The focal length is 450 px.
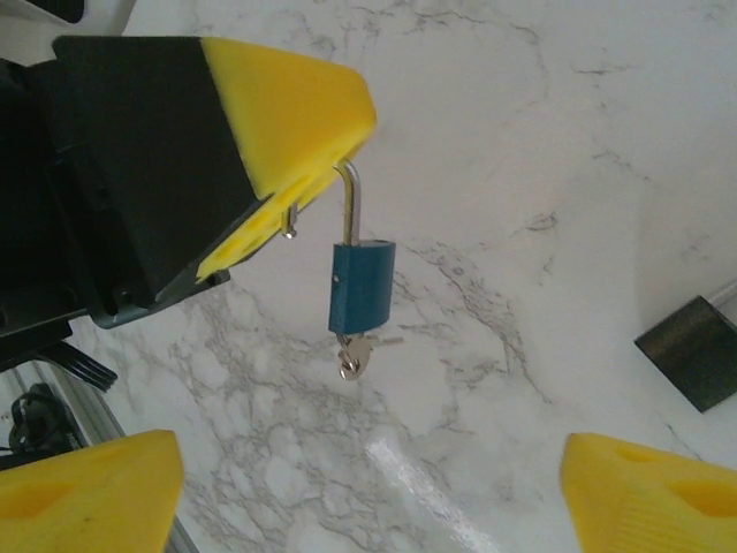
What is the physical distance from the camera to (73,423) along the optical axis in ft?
1.271

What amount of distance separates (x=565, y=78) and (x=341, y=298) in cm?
16.3

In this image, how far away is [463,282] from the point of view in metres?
0.219

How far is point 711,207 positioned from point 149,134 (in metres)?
0.193

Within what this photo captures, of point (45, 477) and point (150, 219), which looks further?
point (150, 219)

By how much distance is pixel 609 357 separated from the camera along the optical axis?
0.181 m

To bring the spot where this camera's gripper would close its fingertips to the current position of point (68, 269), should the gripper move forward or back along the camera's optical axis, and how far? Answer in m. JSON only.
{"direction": "forward", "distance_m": 0.018}

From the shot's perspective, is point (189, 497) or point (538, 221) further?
point (189, 497)

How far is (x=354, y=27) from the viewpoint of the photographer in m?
0.283

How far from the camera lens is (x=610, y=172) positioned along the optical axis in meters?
0.191

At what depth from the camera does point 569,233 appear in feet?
0.645

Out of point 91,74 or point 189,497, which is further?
point 189,497

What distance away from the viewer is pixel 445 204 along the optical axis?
0.231 meters

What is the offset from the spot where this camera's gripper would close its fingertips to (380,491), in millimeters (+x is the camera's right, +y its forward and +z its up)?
(6, 132, -69)

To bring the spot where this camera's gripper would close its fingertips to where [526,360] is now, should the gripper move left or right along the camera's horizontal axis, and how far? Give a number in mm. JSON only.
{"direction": "right", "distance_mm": 69}

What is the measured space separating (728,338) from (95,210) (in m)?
0.196

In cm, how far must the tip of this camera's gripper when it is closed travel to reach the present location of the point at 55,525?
5.4

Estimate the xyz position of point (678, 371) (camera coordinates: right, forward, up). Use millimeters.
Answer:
(110, 158, -32)

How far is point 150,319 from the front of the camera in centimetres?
35.0

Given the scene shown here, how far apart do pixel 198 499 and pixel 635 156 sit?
313mm

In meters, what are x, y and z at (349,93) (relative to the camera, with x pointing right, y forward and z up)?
(-0.004, 0.109, 0.045)

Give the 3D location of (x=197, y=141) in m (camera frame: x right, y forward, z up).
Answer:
(-0.036, 0.096, 0.030)

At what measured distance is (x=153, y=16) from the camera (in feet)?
1.382

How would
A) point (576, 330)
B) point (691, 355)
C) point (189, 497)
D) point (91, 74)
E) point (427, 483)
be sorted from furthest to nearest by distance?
1. point (189, 497)
2. point (427, 483)
3. point (576, 330)
4. point (691, 355)
5. point (91, 74)

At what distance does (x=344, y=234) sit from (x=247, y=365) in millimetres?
194

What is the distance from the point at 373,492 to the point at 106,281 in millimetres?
171

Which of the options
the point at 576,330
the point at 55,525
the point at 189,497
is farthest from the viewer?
the point at 189,497
